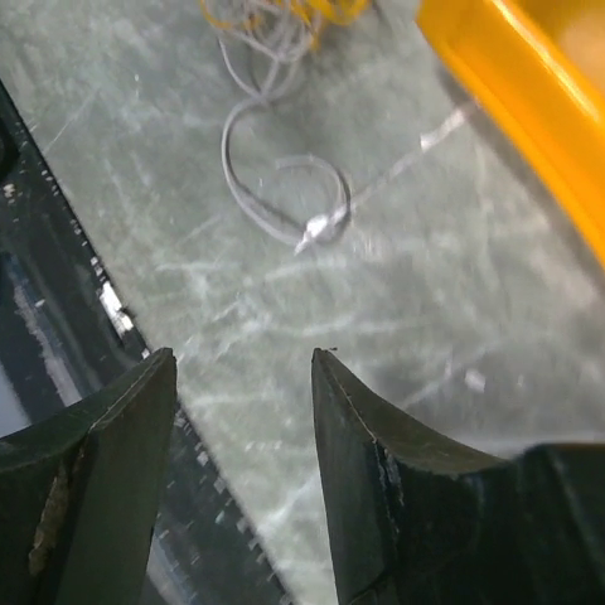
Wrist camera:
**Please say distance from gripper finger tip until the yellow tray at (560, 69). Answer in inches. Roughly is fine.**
5 in away.

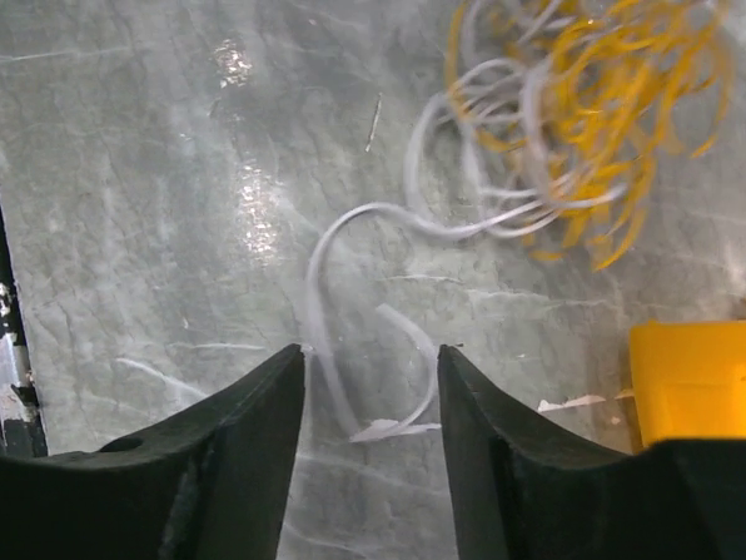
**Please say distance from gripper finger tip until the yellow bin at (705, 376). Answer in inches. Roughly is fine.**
4 in away.

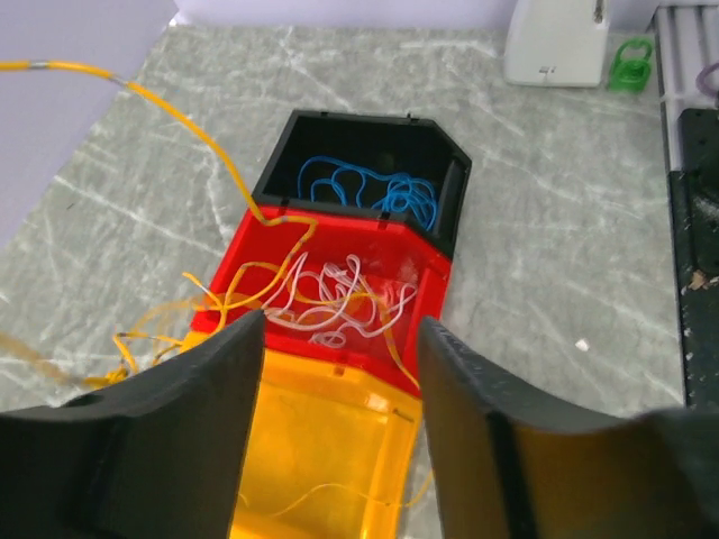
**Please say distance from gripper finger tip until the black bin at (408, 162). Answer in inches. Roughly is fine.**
13 in away.

